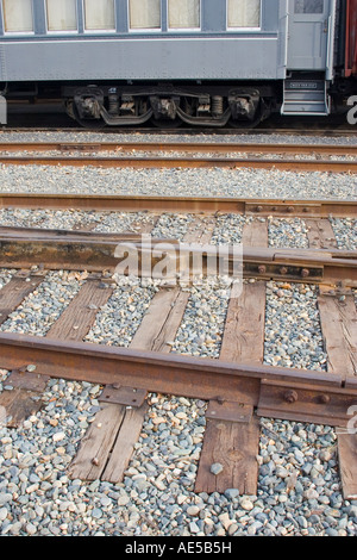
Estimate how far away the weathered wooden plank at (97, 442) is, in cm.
306.4
